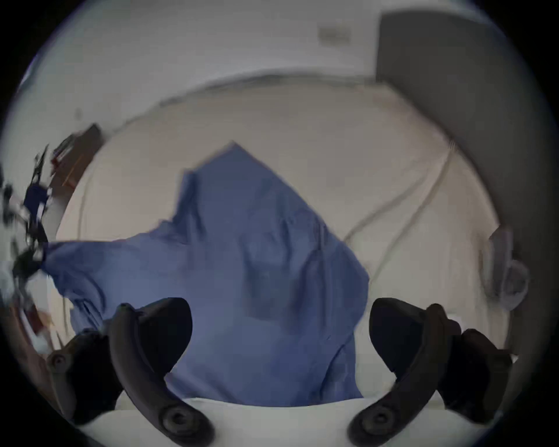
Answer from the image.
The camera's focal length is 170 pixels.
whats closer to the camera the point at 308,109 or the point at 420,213 The point at 420,213
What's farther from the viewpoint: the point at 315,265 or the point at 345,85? The point at 345,85
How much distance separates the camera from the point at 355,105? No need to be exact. 31cm
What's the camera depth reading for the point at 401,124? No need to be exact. 27cm
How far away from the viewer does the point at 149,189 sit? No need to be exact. 27cm
